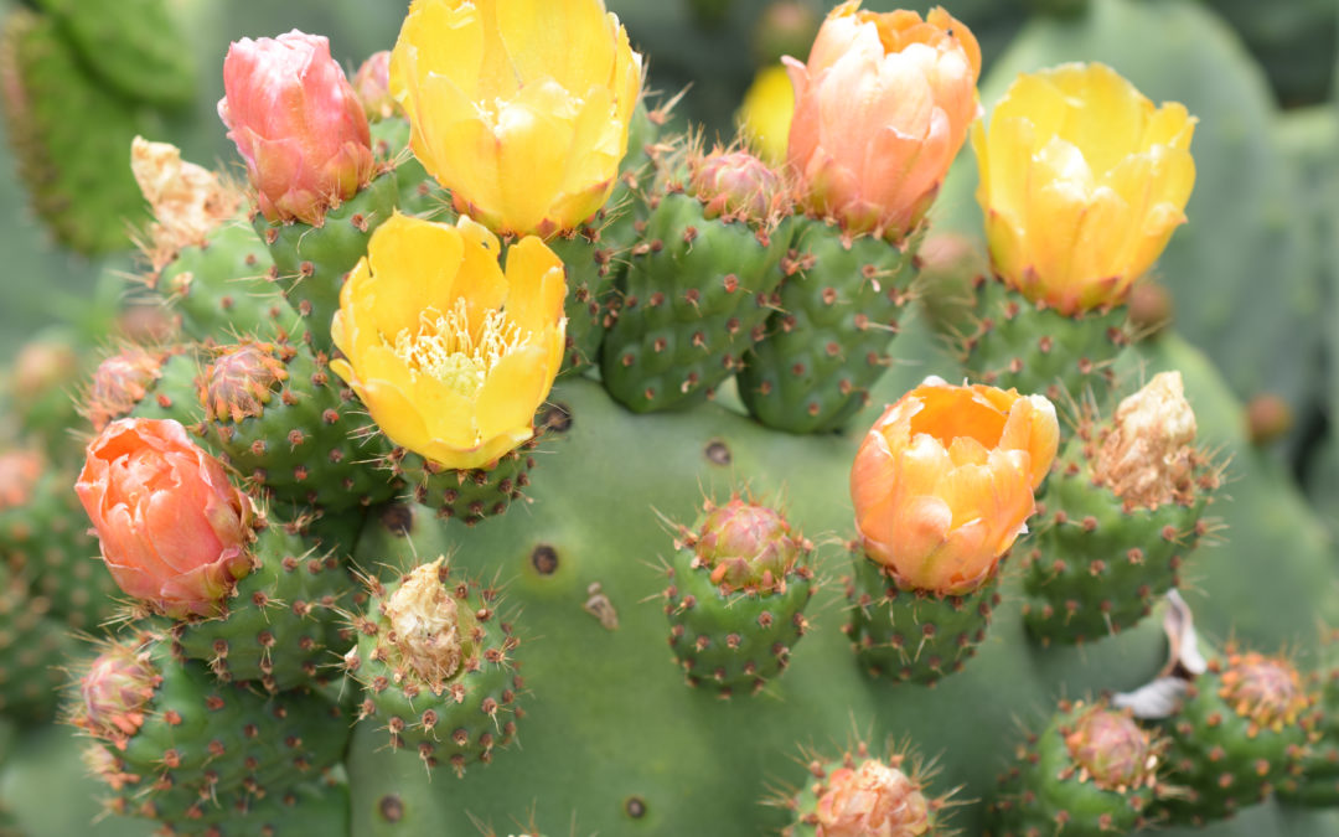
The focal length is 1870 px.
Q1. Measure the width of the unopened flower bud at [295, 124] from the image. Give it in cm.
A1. 3.1 centimetres

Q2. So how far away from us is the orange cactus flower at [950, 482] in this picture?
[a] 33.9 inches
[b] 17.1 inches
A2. b

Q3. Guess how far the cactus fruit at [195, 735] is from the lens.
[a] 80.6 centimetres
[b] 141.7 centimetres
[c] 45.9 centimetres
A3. c

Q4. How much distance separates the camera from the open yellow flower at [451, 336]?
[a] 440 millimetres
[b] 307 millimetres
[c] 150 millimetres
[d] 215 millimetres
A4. a

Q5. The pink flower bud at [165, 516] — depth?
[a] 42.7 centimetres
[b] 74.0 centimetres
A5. a

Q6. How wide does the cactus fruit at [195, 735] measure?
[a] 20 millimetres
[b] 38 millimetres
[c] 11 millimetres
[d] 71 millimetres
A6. b

